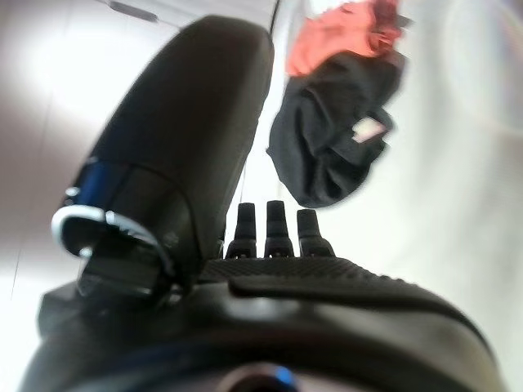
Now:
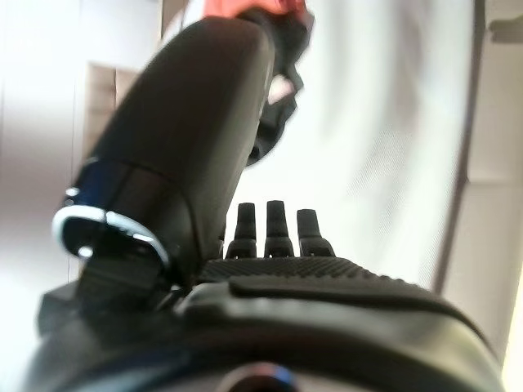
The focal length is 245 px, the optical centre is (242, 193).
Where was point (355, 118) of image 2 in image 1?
[454, 161]
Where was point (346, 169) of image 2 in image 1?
[444, 216]
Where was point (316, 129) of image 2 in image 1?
[407, 172]
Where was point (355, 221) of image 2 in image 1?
[456, 277]
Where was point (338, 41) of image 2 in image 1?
[431, 85]
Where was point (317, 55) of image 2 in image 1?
[407, 99]
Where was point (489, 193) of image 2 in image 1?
out of view
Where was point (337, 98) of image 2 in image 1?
[431, 141]
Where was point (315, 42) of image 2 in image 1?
[405, 86]
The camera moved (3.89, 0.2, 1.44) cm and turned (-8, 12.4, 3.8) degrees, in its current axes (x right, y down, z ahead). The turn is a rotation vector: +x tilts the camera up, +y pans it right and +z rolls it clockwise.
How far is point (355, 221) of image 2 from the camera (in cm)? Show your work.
Same point in image 1: (456, 277)
Lens distortion: small
With the camera's turn undone = (456, 277) rotated by (8, -12.4, -3.8) degrees = (375, 221)
Parallax in x = 375 - 355 = 20 px
Pixels from centre = 375 - 242 = 133 px
Depth = (focal length × move right - pixels from centre × move ahead) / parallax = (245 × 3.89 - 133 × 1.44) / 20 = (953.05 - 191.52) / 20 = 761.53 / 20 = 38.1 cm
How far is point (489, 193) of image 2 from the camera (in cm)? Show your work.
Same point in image 1: out of view, so can't triangulate
Depth by eye ≈ 38.7 cm
